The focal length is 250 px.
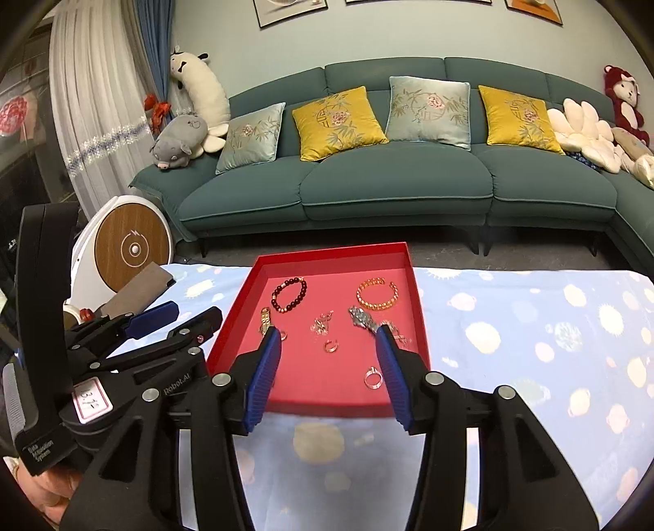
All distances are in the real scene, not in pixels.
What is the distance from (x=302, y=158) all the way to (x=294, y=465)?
3.785 ft

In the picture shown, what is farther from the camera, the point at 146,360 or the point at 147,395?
the point at 146,360

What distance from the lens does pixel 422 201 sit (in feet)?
2.52

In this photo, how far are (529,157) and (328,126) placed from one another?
0.91 meters

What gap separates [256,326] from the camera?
344mm

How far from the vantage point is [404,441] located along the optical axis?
7.35 inches

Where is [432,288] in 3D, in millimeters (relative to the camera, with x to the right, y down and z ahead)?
(150, 33, 335)

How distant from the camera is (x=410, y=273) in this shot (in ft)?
1.06

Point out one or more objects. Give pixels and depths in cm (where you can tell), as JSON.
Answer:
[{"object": "dark bead bracelet", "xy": [290, 294]}, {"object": "gold bangle", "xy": [377, 294]}, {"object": "silver watch", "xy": [362, 317], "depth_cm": 31.5}, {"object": "red tray", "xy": [419, 311], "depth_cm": 25.7}]

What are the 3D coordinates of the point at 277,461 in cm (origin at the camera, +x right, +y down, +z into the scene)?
(-4.9, 19.5, 19.0)

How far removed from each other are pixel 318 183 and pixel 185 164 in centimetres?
82.2

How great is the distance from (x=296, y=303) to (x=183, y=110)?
1.99 m

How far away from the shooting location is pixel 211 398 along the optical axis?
2.59 inches

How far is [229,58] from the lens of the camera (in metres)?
1.24

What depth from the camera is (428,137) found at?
0.97 meters

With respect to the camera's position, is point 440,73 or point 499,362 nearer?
point 499,362

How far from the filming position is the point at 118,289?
837mm

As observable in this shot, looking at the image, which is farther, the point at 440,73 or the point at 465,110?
the point at 440,73
